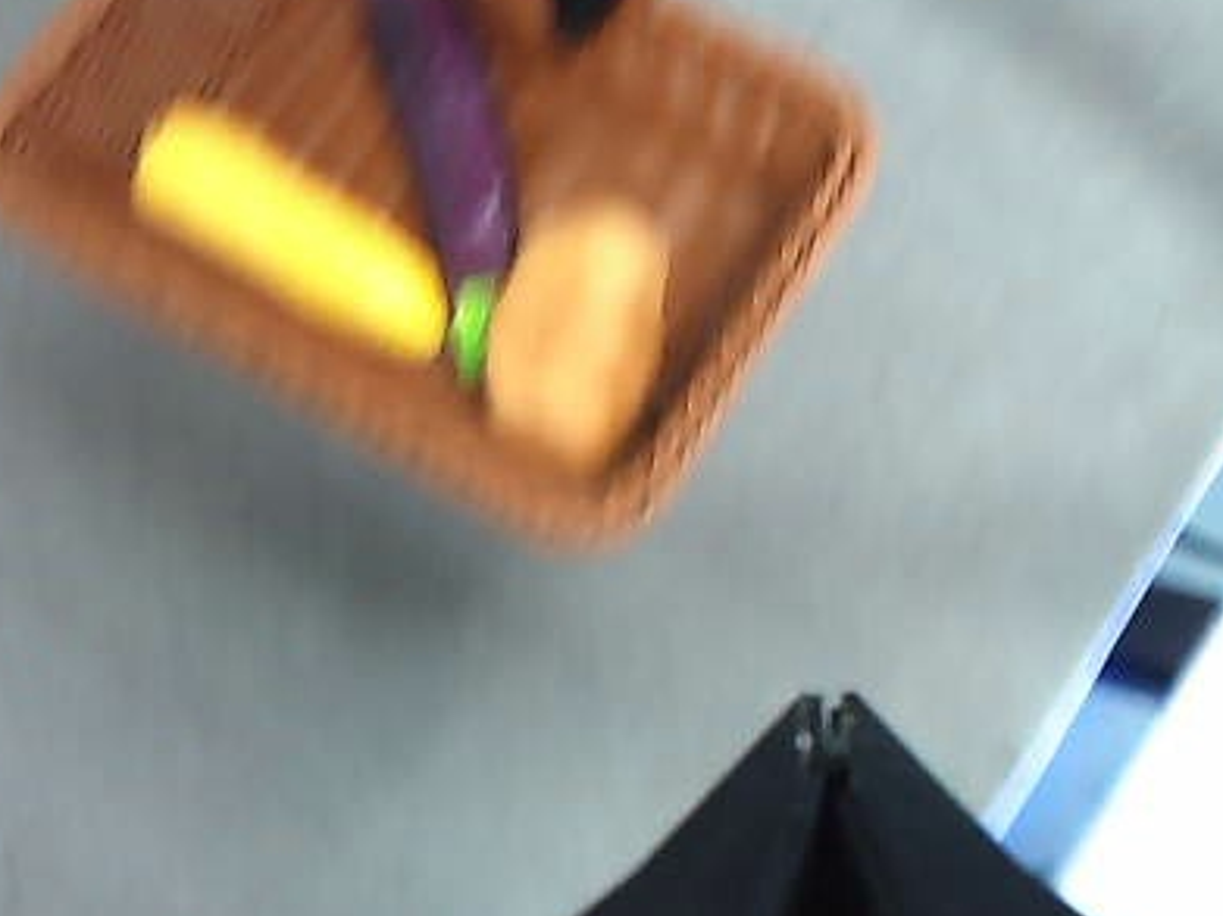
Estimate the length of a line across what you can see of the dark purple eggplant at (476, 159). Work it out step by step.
True size ~ 3.8 cm
Edges: (416, 175), (510, 151)
Size in the image = sqrt((510 - 416)**2 + (175 - 151)**2) = 97 px
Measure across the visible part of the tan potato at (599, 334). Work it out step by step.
True size ~ 6.4 cm
Edges: (501, 294), (660, 359)
Size in the image = sqrt((660 - 501)**2 + (359 - 294)**2) = 172 px
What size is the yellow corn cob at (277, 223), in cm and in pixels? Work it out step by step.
True size ~ 12.8 cm
Edges: (145, 143), (445, 324)
Size in the image = sqrt((445 - 145)**2 + (324 - 143)**2) = 350 px
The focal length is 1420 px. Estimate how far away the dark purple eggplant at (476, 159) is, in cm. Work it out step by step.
Depth = focal length * true size / size in the image = 1420 * 3.8 / 97 = 55.6 cm
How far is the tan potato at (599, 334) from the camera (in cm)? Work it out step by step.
Depth = focal length * true size / size in the image = 1420 * 6.4 / 172 = 52.8 cm
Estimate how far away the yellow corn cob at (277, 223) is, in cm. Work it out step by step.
Depth = focal length * true size / size in the image = 1420 * 12.8 / 350 = 51.9 cm
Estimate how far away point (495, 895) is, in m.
0.476
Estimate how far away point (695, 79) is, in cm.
55.5
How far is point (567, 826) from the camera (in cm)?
48.8
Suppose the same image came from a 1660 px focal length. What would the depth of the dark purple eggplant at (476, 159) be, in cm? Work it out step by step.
Depth = focal length * true size / size in the image = 1660 * 3.8 / 97 = 65.0 cm
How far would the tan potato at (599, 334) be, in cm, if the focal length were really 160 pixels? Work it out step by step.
Depth = focal length * true size / size in the image = 160 * 6.4 / 172 = 6.0 cm
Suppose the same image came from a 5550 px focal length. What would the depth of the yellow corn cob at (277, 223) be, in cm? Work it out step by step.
Depth = focal length * true size / size in the image = 5550 * 12.8 / 350 = 203.0 cm
